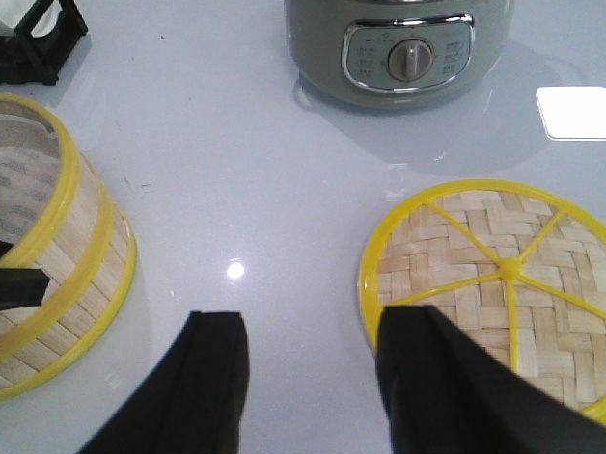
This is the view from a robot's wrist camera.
**Distance, the spot at pixel (444, 383) to the lid at (498, 284)? A rough figure will do.**
12 inches

**Depth to the spot at pixel (444, 383), please. A rough figure will do.**
3 inches

**Work out how far the lid at (498, 284) is from the camera's viewpoint. A rough figure will do.**
14 inches

**When you look at this photo, can you tell me which of the two, the spot at pixel (419, 287) or the spot at pixel (159, 93), is positioned farther away from the camera that took it?**
the spot at pixel (159, 93)

**Find the depth of the spot at pixel (14, 188). A rough figure will do.**
15 inches

**Need to know the nearer one: the spot at pixel (377, 254) or the spot at pixel (471, 349).**
the spot at pixel (471, 349)

**Let me know the depth of the spot at pixel (556, 130). A rough figure will do.**
20 inches

**Any idea how far the spot at pixel (377, 254) is from the spot at pixel (556, 130)? A rough figure will do.**
10 inches

